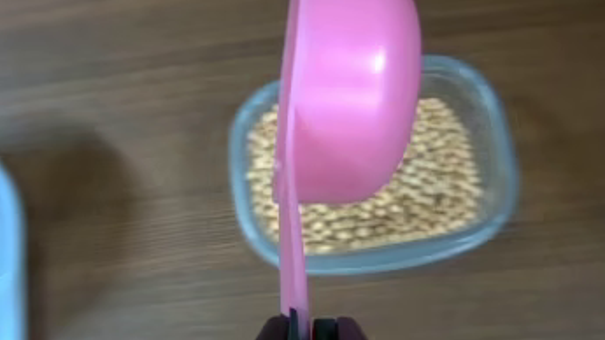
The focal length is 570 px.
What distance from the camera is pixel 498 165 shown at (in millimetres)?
322

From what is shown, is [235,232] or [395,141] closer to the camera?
[395,141]

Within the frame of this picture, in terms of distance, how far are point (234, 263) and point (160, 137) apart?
0.352 feet

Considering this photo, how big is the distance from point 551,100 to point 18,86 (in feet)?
1.304

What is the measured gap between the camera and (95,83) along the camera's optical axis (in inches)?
16.93

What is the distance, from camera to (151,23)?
43.8 centimetres

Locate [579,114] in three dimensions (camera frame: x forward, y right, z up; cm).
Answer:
(39.6, 19.7, 3.9)

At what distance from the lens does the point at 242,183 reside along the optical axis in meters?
0.330

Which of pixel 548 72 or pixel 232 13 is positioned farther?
pixel 232 13

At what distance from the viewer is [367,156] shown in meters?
0.133

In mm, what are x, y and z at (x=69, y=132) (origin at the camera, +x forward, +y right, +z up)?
(423, -172, 28)

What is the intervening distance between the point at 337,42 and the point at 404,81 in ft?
0.059

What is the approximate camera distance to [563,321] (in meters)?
0.368

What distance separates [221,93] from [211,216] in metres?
0.091

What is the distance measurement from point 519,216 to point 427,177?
77 mm

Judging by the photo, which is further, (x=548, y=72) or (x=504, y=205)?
(x=548, y=72)

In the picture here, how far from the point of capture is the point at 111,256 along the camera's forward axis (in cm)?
40.0

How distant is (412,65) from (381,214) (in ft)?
0.723

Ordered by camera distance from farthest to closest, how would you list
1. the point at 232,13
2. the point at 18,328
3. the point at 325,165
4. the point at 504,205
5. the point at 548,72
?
1. the point at 232,13
2. the point at 548,72
3. the point at 18,328
4. the point at 504,205
5. the point at 325,165

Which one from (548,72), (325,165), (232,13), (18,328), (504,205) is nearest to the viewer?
(325,165)

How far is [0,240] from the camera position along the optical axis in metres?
0.382

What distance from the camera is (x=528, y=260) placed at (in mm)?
377

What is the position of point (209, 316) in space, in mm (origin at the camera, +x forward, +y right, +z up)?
(386, -62, -97)
